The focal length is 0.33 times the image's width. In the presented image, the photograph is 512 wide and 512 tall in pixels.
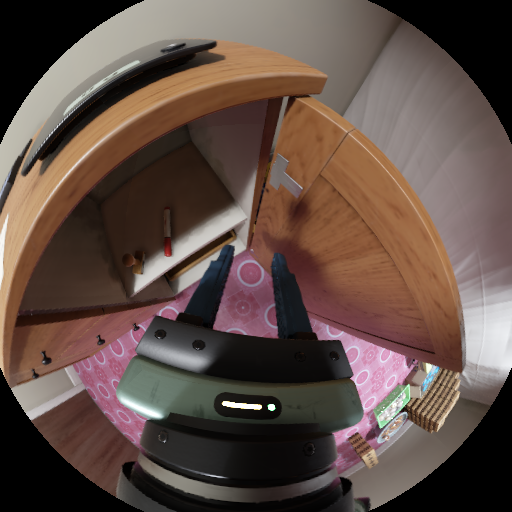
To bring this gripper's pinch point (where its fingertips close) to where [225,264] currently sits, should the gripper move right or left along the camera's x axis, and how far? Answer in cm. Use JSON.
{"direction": "left", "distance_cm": 2.1}

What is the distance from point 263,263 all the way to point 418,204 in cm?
62.2

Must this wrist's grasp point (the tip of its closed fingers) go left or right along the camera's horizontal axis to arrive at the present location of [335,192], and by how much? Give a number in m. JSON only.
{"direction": "right", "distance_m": 0.078}

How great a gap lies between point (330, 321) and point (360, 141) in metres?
0.538

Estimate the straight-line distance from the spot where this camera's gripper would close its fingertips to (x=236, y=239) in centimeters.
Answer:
59.9

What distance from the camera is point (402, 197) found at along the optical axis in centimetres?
8.2

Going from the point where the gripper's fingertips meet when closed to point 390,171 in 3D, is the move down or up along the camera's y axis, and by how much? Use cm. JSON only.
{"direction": "up", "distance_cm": 5.9}

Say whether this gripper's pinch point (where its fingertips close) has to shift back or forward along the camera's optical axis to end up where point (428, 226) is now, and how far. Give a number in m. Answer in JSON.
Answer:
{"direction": "back", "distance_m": 0.092}

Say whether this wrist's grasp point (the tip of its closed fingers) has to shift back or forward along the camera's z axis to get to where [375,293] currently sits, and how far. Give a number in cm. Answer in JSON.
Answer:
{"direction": "forward", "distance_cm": 2.4}

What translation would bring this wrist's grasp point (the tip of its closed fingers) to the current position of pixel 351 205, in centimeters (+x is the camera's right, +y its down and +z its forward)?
(9.0, -4.7, -3.6)

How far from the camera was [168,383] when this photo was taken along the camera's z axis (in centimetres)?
3.4

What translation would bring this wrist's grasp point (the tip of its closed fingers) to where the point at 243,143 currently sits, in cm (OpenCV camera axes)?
(-1.5, -15.9, 3.1)

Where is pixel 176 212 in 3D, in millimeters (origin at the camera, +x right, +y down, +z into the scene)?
(-215, -118, 411)

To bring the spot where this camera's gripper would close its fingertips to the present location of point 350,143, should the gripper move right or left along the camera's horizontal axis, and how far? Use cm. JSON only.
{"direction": "right", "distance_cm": 6.9}

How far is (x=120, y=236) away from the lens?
38.5 cm

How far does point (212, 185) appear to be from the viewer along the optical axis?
0.432 m

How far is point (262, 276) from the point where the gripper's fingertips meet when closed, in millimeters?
677

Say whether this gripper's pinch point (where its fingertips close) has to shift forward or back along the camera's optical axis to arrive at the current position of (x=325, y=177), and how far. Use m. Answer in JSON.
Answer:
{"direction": "back", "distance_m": 0.036}

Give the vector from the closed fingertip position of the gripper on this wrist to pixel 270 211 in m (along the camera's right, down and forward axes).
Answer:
(0.027, -0.076, 0.110)

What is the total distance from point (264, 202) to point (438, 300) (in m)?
0.279
